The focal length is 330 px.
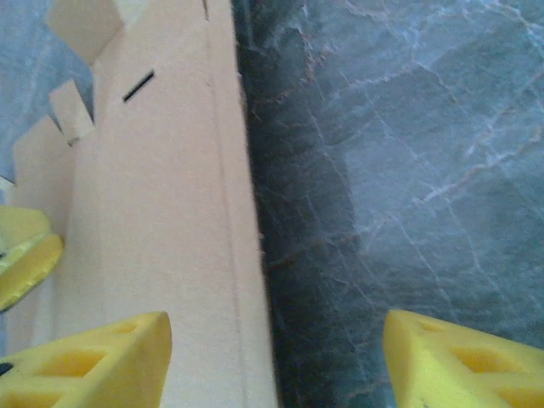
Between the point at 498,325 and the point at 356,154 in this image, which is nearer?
the point at 498,325

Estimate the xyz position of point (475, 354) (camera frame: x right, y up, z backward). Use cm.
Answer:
(4.3, -3.3, -7.1)

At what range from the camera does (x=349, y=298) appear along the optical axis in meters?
0.119

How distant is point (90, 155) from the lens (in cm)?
24.2

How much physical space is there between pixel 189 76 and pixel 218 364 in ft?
0.463

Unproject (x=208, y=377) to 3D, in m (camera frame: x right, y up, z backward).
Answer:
(-0.031, -0.081, -0.152)

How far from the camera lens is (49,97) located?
28.2 centimetres

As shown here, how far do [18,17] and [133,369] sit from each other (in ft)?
1.478

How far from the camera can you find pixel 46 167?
29.6 cm

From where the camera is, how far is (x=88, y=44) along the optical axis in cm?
23.4

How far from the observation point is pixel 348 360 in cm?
11.9

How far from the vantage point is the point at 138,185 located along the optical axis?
198 mm

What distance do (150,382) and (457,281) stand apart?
0.293 feet

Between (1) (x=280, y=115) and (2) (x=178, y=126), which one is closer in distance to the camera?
(1) (x=280, y=115)

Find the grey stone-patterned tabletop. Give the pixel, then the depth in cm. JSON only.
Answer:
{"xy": [408, 153], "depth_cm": 10.9}

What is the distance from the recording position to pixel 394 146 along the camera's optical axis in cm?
11.2

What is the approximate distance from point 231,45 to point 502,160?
0.351 feet

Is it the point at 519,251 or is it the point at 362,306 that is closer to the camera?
the point at 519,251
